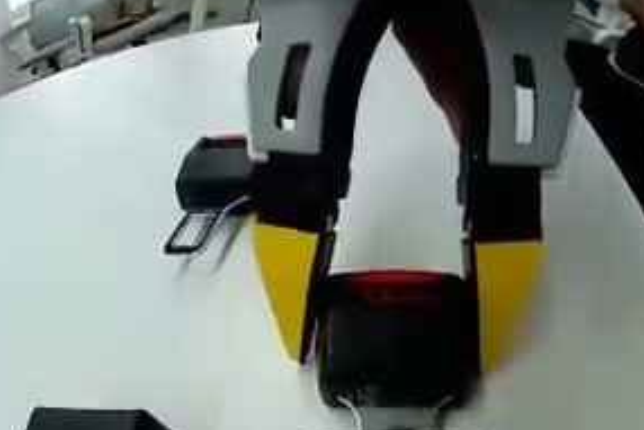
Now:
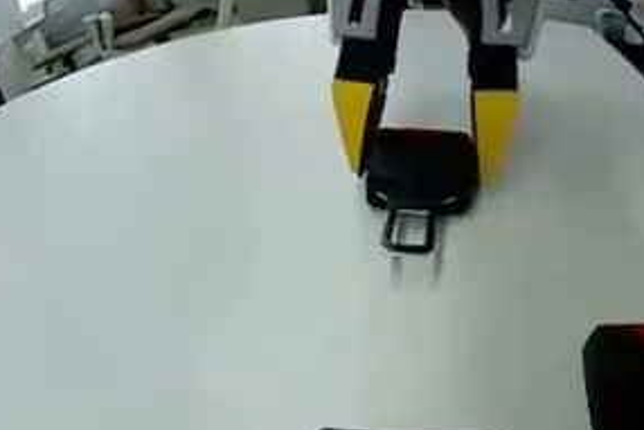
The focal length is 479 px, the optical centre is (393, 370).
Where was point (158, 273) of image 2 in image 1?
[21, 270]
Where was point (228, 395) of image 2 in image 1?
[35, 367]
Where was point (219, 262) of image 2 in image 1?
[62, 259]
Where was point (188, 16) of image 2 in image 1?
[166, 20]
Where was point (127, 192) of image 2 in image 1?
[23, 200]
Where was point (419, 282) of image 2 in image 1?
[199, 270]
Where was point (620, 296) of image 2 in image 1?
hidden
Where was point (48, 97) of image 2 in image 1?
[0, 107]
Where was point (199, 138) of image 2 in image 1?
[89, 149]
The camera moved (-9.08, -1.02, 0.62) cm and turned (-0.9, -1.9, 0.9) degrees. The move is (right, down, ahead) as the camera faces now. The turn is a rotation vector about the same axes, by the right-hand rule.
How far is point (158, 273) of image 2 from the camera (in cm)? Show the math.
Match in image 1: (21, 270)
Lens distortion: too large to triangulate
Estimated depth: about 20.2 cm
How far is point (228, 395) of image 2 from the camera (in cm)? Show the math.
Match in image 1: (35, 367)
Lens distortion: too large to triangulate
Estimated depth: about 16.5 cm
